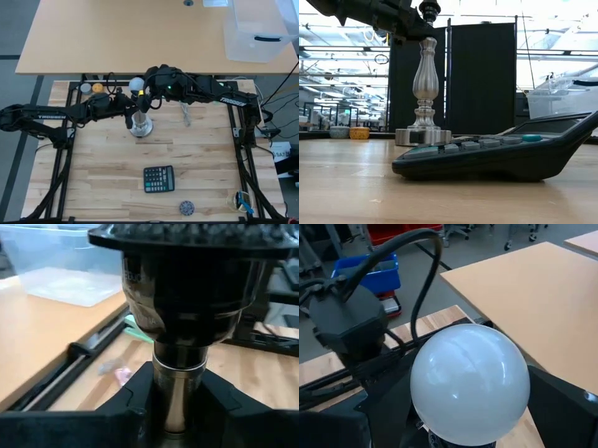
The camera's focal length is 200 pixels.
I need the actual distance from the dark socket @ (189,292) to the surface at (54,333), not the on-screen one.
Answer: 56.0 cm
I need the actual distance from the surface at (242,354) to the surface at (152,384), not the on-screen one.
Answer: 53.1 cm
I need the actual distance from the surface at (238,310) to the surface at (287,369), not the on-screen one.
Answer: 54.5 cm
